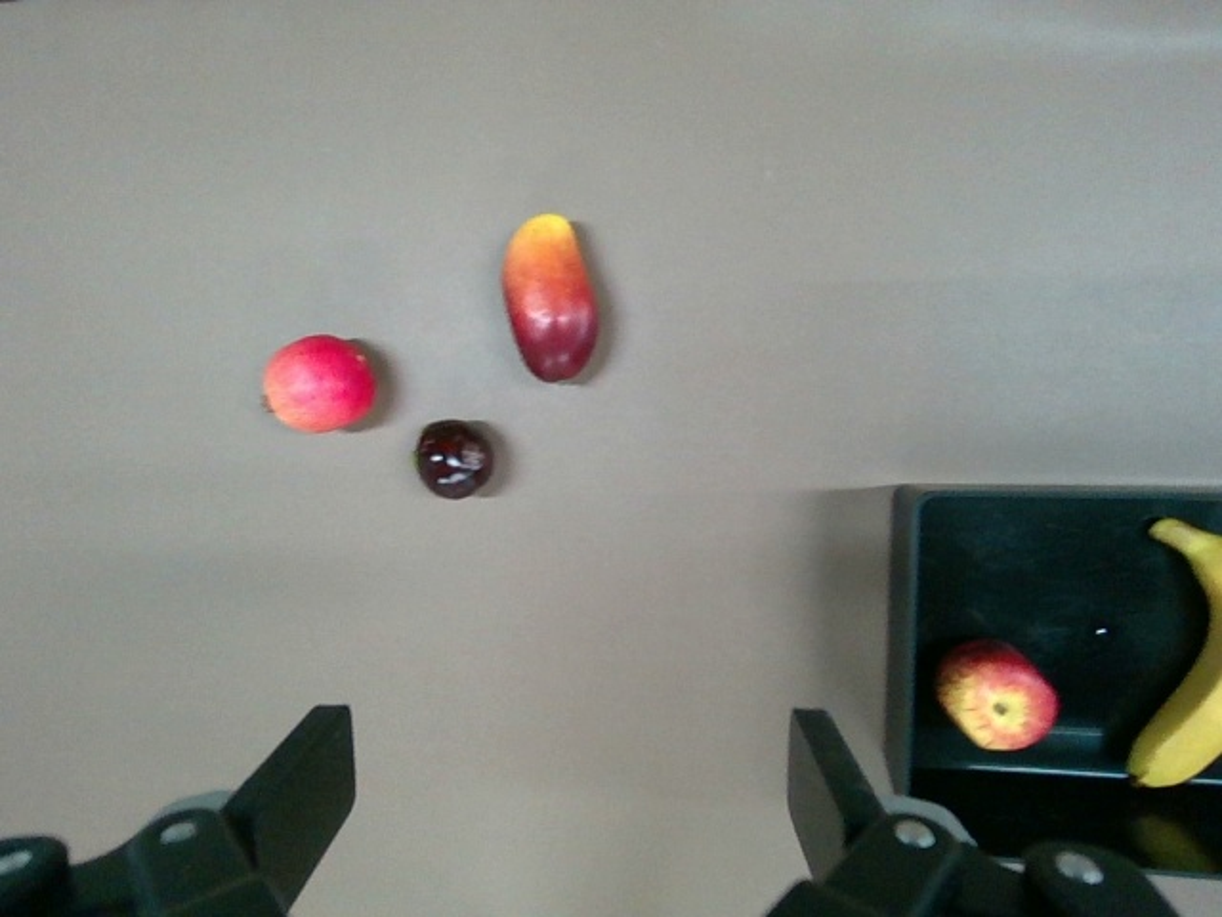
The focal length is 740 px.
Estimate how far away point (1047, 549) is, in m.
0.544
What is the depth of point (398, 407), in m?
0.609
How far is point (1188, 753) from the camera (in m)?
0.514
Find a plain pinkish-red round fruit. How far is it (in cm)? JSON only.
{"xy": [319, 386], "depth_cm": 55.2}
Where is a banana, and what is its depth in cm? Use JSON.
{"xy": [1177, 744], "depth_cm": 51.4}
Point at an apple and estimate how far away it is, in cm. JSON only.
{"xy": [995, 696], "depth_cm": 49.2}
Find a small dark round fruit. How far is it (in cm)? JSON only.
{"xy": [451, 449], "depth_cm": 55.5}
